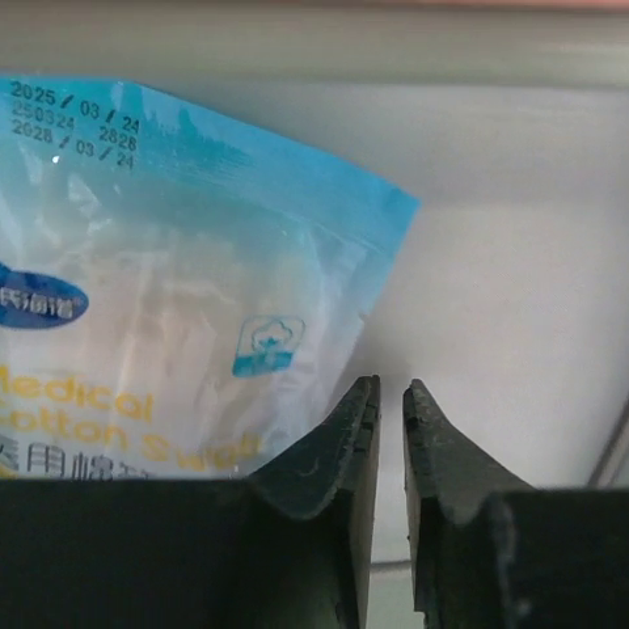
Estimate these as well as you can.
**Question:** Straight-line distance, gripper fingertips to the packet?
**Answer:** Approximately 6.8 cm.

